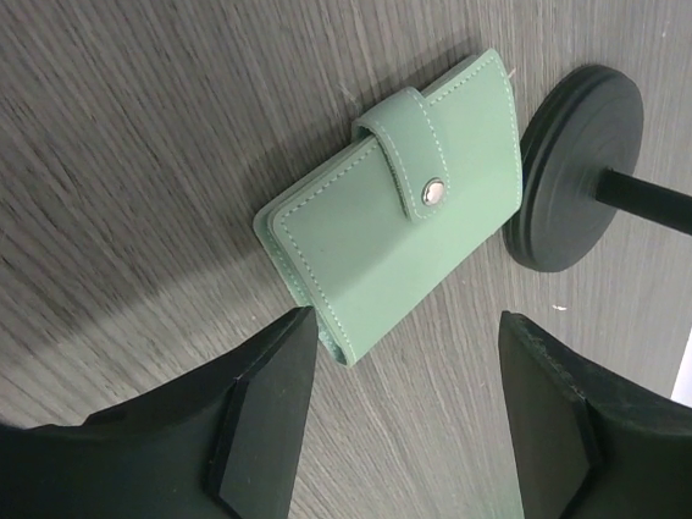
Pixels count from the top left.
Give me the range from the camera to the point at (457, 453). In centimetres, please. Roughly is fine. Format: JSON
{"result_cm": 33}
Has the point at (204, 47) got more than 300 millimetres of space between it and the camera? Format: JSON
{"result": false}
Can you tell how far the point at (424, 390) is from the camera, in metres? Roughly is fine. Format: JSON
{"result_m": 0.27}
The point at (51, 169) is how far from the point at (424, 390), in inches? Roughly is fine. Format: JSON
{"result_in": 8}
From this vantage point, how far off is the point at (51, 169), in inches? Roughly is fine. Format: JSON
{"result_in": 5}
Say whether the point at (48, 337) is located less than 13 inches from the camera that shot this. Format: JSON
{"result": true}
